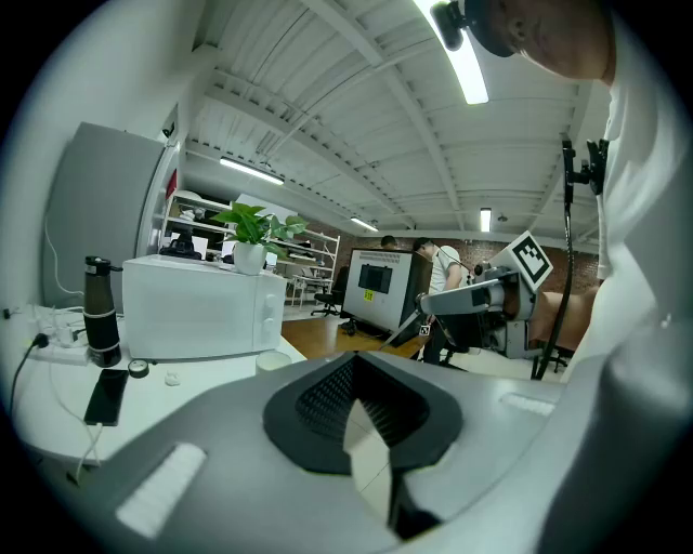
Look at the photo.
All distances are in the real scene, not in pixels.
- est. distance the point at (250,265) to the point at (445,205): 4.08 metres
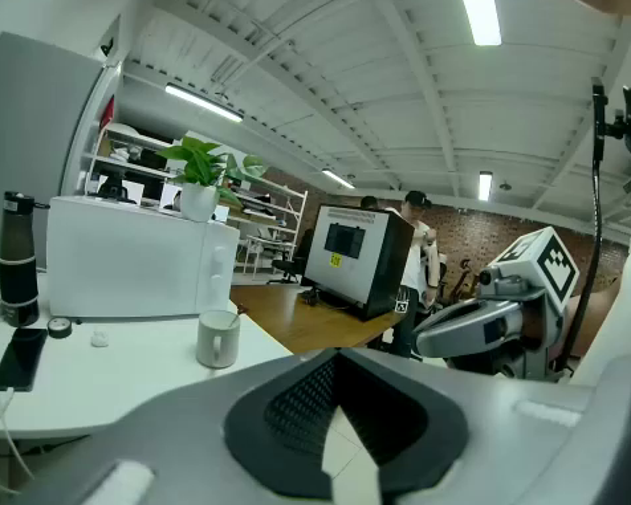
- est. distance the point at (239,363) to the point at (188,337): 0.14 metres
